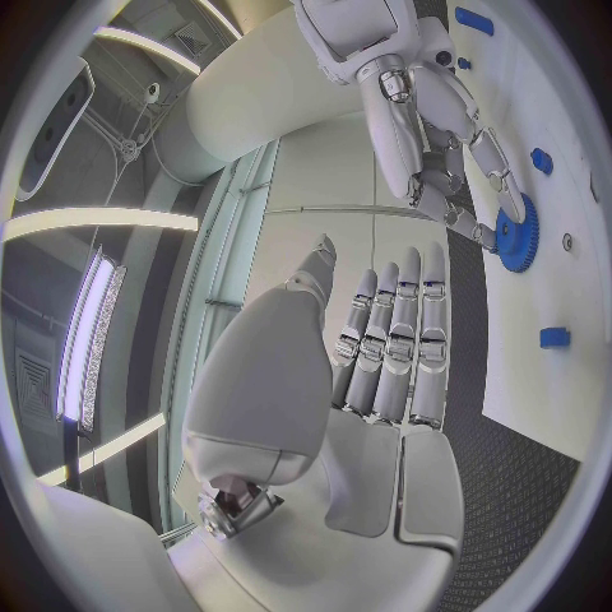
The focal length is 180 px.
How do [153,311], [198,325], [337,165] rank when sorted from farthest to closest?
1. [198,325]
2. [153,311]
3. [337,165]

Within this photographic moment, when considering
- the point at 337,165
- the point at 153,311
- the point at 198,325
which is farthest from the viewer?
the point at 198,325

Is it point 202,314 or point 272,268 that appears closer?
point 272,268

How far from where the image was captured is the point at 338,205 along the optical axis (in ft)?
3.535

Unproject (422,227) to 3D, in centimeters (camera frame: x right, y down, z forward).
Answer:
(66.6, -38.2, 85.5)

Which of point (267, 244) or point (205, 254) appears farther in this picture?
point (205, 254)

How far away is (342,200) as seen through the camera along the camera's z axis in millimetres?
1072

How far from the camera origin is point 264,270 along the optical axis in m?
1.231

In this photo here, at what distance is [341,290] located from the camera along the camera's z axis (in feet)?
3.254

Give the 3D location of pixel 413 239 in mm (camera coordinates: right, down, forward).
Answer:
(601, -321, 868)

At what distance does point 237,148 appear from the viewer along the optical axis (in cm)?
125.4

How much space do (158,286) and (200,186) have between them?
1051 mm

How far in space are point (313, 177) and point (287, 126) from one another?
46.7 centimetres

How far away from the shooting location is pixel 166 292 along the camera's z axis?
150.9 cm

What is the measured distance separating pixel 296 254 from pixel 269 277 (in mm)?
233

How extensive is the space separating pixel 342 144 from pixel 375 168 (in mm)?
365

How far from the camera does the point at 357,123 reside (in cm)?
112.5

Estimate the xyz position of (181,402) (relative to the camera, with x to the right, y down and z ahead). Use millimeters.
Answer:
(-1517, 892, 1621)

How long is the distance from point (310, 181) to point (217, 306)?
156.3 centimetres

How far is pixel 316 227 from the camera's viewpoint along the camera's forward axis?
1.117 meters

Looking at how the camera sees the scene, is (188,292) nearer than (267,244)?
No

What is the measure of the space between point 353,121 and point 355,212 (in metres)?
0.811

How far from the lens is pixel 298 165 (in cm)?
127.7
